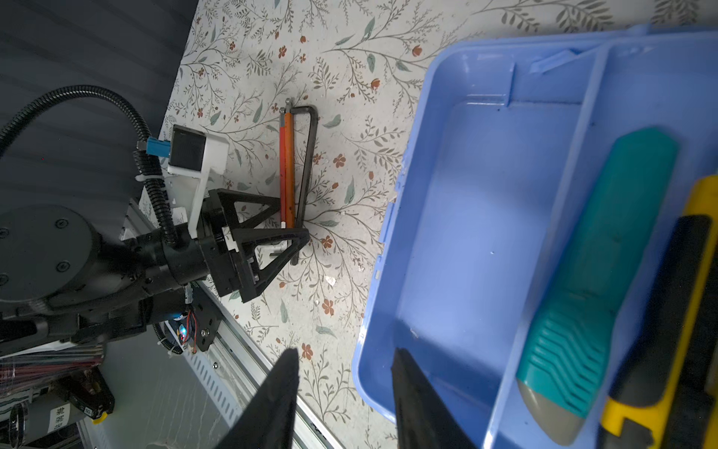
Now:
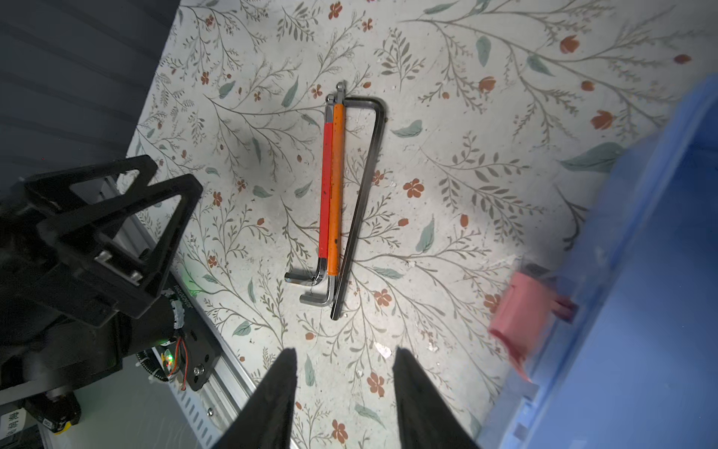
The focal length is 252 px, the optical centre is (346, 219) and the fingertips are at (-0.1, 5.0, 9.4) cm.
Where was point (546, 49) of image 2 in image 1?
[405, 56]
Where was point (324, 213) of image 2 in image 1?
[282, 190]
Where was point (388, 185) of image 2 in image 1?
[324, 162]
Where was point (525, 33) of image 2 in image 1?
[392, 48]
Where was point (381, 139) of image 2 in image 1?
[316, 131]
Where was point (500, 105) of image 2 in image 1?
[384, 95]
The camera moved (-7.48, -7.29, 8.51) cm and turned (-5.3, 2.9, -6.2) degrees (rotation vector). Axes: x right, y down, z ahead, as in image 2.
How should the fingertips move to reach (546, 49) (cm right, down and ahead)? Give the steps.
In image 1: (405, 56)
Lens distortion: small
With the camera's turn undone = (405, 56) rotated by (5.3, -2.9, 6.2) degrees = (415, 30)
Disparity in x = 415 - 546 = -131 px
Pixels from centre = 415 - 346 = 69 px
Depth = (focal length · move right - pixels from centre · move ahead) / disparity = (252 · (-7.48) - 69 · 8.51) / (-131) = (-1884.96 - 587.19) / (-131) = -2472.15 / (-131) = 18.9 cm
Right of the camera ≈ 15.1 cm
Down from the camera ≈ -11.9 cm
Offset = (right, down, depth) - fingertips = (15.1, -11.9, 18.9) - (-0.1, 5.0, 9.4) = (15.2, -16.9, 9.5) cm
If I closed now, would that point be between the fingertips? no
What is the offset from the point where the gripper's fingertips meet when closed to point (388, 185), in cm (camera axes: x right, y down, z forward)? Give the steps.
In image 1: (324, 162)
Lens distortion: small
With the camera's turn undone = (324, 162) rotated by (5.3, -2.9, 6.2) degrees = (318, 134)
Disparity in x = 318 - 388 = -70 px
Pixels from centre = 318 - 346 = -28 px
Depth = (focal length · move right - pixels from centre · move ahead) / disparity = (252 · (-7.48) - (-28) · 8.51) / (-70) = (-1884.96 - (-238.28)) / (-70) = -1646.68 / (-70) = 23.5 cm
Right of the camera ≈ 3.9 cm
Down from the camera ≈ -2.9 cm
Offset = (right, down, depth) - fingertips = (3.9, -2.9, 23.5) - (-0.1, 5.0, 9.4) = (4.0, -7.9, 14.1) cm
If I closed now, would that point be between the fingertips? no
